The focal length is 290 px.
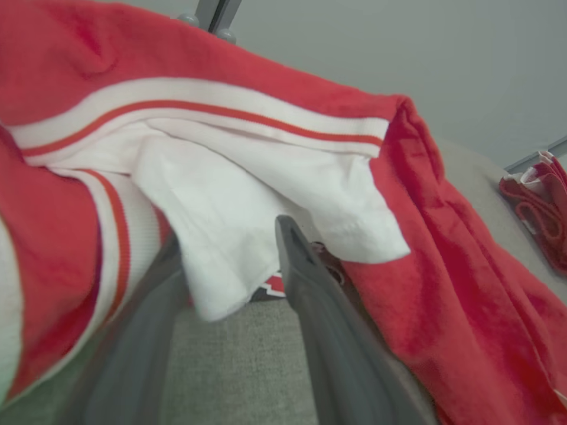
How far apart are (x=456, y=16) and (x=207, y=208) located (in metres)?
0.679

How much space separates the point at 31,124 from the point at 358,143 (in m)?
0.128

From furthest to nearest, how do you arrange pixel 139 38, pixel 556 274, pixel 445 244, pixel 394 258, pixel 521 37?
pixel 521 37 → pixel 556 274 → pixel 445 244 → pixel 394 258 → pixel 139 38

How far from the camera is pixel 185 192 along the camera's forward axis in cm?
10.6

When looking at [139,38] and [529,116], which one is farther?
[529,116]

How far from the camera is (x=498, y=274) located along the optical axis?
162mm

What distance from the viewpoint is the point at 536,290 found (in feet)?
0.615

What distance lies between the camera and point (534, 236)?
1.282 feet

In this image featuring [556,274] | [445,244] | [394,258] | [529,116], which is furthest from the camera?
[529,116]

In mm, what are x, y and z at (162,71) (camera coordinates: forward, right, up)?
(113, -50, 59)

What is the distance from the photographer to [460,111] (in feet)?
2.589

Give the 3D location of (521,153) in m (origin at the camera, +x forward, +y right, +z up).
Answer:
(0.982, 0.742, 0.187)

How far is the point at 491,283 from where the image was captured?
0.160m

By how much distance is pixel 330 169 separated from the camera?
129mm

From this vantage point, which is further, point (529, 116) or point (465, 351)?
point (529, 116)

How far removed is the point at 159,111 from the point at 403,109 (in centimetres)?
11.1

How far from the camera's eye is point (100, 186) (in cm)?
9.5

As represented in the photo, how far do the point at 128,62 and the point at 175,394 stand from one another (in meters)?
0.129

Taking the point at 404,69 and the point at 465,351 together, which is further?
the point at 404,69

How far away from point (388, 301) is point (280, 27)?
54.2cm

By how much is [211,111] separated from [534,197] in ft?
1.411

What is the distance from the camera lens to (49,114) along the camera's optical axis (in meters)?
0.089

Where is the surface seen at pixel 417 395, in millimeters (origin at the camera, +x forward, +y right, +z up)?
(151, 65, -89)
